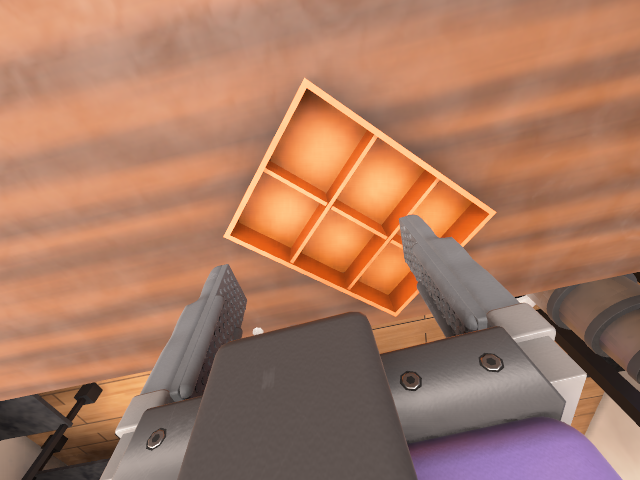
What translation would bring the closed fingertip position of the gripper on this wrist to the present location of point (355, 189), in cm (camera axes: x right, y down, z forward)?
(3.1, -5.5, 8.1)

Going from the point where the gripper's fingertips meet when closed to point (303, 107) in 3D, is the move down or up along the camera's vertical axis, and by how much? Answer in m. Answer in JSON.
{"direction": "up", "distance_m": 0.110}

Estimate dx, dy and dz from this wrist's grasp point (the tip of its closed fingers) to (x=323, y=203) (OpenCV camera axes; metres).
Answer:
(0.004, -0.040, 0.059)

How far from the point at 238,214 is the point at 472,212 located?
19.8cm

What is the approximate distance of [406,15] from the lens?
18.7 centimetres

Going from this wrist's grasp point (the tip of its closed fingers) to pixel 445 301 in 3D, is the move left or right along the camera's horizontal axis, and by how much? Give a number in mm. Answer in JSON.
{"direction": "right", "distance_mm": 49}

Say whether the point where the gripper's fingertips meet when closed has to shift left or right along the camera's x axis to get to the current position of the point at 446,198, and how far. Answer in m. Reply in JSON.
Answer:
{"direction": "right", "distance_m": 0.113}

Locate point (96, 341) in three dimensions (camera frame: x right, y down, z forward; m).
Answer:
(-0.251, 0.114, 0.314)

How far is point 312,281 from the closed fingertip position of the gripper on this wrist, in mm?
135

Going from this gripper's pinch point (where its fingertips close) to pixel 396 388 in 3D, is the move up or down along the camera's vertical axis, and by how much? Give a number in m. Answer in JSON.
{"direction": "down", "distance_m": 0.021}

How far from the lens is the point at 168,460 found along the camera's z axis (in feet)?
0.200

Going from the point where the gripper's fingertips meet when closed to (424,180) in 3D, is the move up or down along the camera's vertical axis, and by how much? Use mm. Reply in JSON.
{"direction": "up", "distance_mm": 60}

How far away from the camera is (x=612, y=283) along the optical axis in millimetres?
515

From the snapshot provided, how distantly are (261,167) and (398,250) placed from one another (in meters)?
0.151

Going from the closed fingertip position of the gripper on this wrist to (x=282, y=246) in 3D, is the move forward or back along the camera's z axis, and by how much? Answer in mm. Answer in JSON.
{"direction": "forward", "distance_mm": 98}

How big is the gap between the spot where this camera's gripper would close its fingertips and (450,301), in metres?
0.079

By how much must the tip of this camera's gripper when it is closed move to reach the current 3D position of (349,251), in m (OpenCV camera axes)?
(0.029, -0.001, 0.110)

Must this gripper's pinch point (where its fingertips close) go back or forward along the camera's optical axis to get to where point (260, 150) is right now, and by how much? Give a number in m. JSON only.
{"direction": "forward", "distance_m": 0.066}

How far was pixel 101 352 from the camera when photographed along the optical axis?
1.059 feet

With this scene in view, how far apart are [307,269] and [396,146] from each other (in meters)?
0.124
